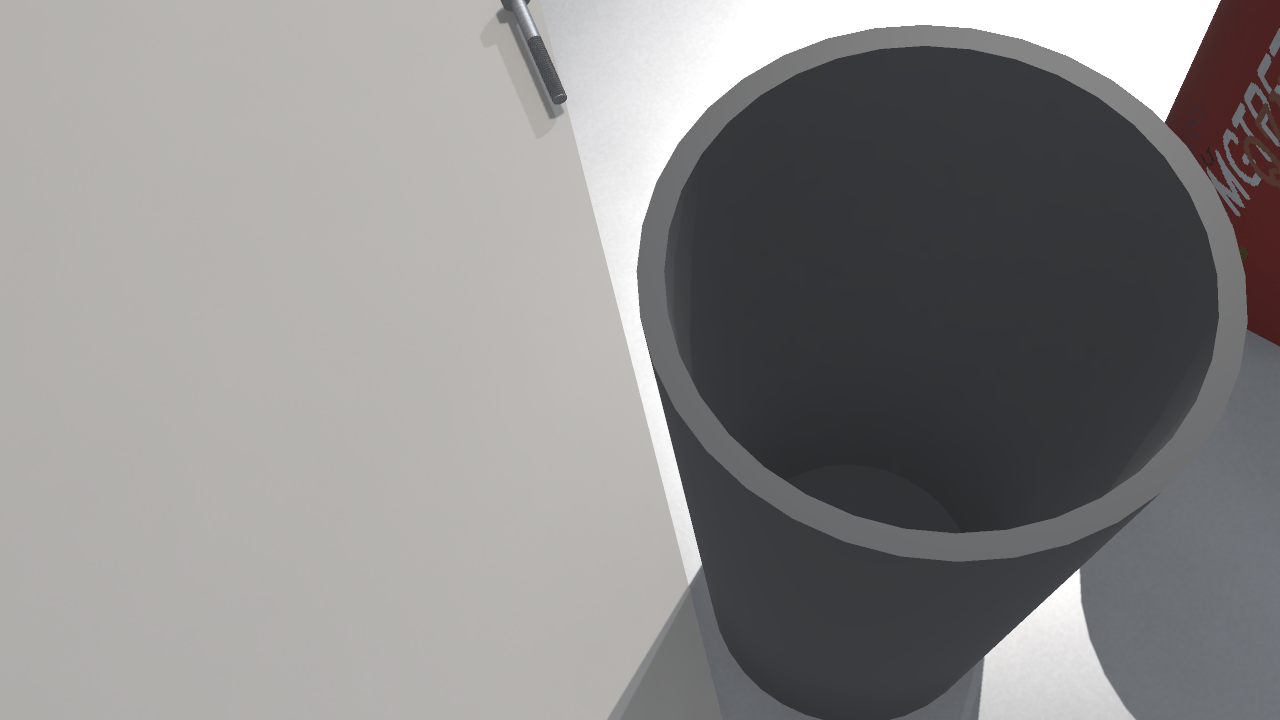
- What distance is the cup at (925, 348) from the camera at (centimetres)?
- 25.5 centimeters
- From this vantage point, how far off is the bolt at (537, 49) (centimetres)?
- 32.7 centimeters
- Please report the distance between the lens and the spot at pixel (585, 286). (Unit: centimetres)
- 31.0 centimeters
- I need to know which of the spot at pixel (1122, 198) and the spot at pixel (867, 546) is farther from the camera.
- The spot at pixel (1122, 198)
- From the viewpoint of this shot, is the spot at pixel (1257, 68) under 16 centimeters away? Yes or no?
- No
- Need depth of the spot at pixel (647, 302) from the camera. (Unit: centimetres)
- 18.6 centimeters
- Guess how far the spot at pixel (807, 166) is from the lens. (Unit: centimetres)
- 21.5 centimeters
